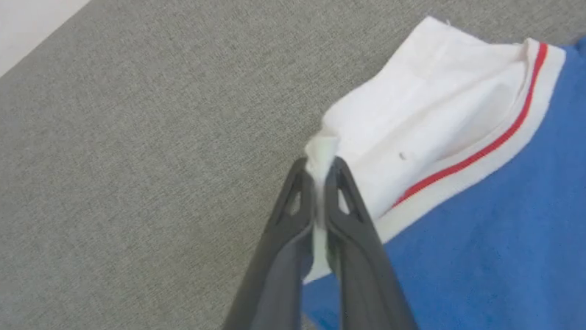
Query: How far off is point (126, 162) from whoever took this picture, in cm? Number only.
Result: 19.4
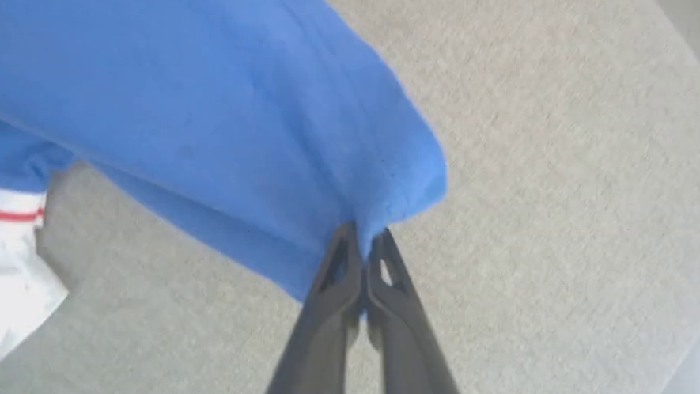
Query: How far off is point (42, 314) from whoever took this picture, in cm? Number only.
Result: 20.0
